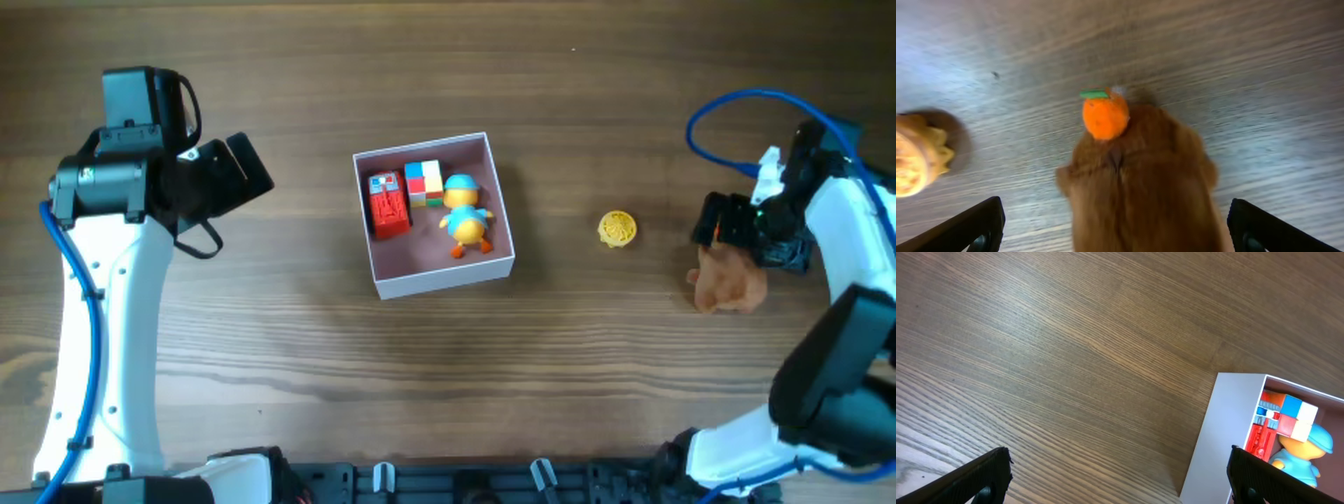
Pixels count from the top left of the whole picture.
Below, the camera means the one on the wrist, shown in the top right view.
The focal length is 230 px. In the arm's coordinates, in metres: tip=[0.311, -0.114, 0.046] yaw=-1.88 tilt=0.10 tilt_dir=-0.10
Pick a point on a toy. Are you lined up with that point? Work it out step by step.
Toy: pixel (1141, 189)
Where the gripper would land: (1117, 208)
Offset right in the image ~ 0.010 m
Offset up in the image ~ 0.013 m
Image right, in the arm's axes = (cos(yaw), sin(yaw)) = (cos(-1.88), sin(-1.88)) = (-0.304, -0.953)
Image up, in the arm's axes = (-sin(yaw), cos(yaw)) = (0.953, -0.304)
Move = offset right * image right + offset up * image up = 0.010 * (-0.304, -0.953) + 0.013 * (0.953, -0.304) = (0.009, -0.013) m
New position = tip + move = (0.311, -0.114) + (0.009, -0.013) = (0.320, -0.127) m
Length of the move = sqrt(0.009**2 + (-0.013)**2) = 0.016 m
Lined up (within 0.02 m)? 0.016 < 0.02, so yes
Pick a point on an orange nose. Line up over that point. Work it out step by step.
Orange nose: pixel (1105, 117)
Where the gripper would land: (1117, 208)
Offset right in the image ~ -0.006 m
Offset up in the image ~ 0.036 m
Image right, in the arm's axes = (cos(yaw), sin(yaw)) = (cos(-1.88), sin(-1.88)) = (-0.304, -0.953)
Image up, in the arm's axes = (-sin(yaw), cos(yaw)) = (0.953, -0.304)
Move = offset right * image right + offset up * image up = -0.006 * (-0.304, -0.953) + 0.036 * (0.953, -0.304) = (0.036, -0.005) m
New position = tip + move = (0.311, -0.114) + (0.036, -0.005) = (0.347, -0.119) m
Length of the move = sqrt(0.036**2 + (-0.005)**2) = 0.036 m
Lined up to begin with (within 0.02 m)? 0.036 >= 0.02, so no
